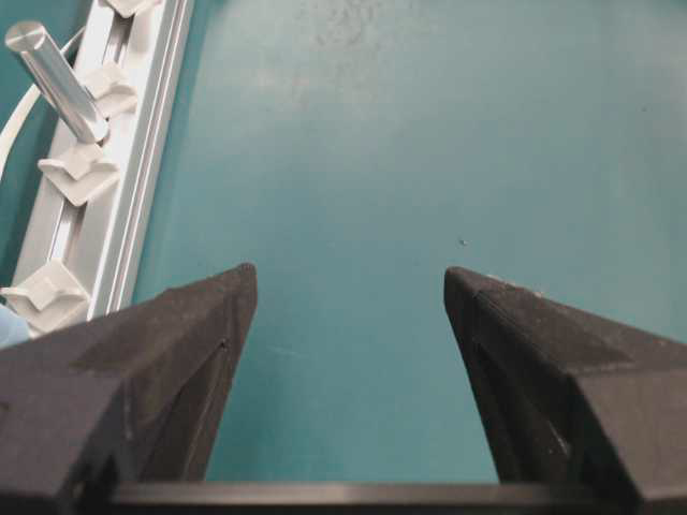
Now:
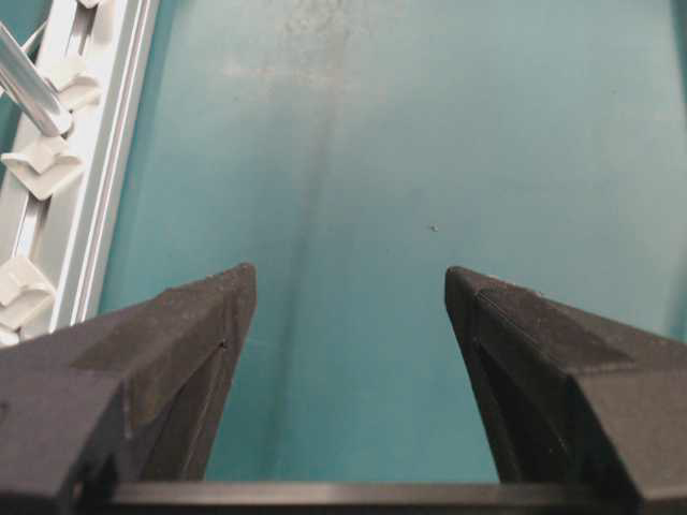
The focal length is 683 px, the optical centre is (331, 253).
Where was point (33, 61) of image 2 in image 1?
[72, 67]
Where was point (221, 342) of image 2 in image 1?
on the gripper
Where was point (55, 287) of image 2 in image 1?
[89, 292]
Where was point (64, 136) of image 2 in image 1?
[100, 144]
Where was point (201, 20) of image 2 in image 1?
[233, 31]
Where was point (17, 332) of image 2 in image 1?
hidden
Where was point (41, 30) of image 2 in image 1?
[77, 38]
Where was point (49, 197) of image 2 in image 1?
[85, 204]
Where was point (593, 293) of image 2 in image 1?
[620, 311]
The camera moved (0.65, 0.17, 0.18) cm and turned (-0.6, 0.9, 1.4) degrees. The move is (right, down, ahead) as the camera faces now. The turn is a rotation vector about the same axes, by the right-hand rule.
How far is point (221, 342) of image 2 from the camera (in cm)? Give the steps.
Match in image 1: it moves with the camera, so can't triangulate
Estimated depth ~ 13.6 cm
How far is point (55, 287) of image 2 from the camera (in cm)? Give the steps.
Match in image 1: (89, 292)
Lens distortion: small
With the camera's turn undone = (89, 292) rotated by (0.6, -0.9, -1.4) degrees = (78, 291)
Shift in x = 78 - 55 = 23 px
Pixels from centre = 78 - 331 = -253 px
Depth = (focal length * move right - pixels from centre * move ahead) / shift = (683 * 0.65 - (-253) * 0.18) / 23 = (443.95 - (-45.54)) / 23 = 489.49 / 23 = 21.3 cm
